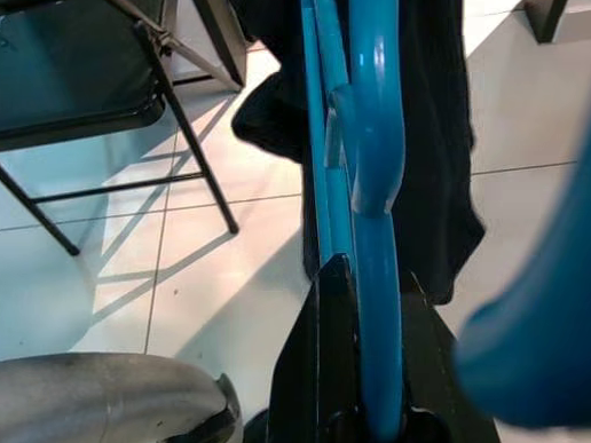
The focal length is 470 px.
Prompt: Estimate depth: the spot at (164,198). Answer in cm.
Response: 112.0 centimetres.

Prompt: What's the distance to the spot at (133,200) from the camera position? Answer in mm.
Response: 1139 millimetres.

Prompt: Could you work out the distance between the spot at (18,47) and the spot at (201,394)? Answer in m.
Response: 0.756 metres.

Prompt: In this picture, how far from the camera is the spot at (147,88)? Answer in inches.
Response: 30.5 inches.

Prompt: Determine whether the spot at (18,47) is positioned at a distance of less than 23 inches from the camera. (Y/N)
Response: N.

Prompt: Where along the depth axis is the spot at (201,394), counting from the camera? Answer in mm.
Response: 551 millimetres.

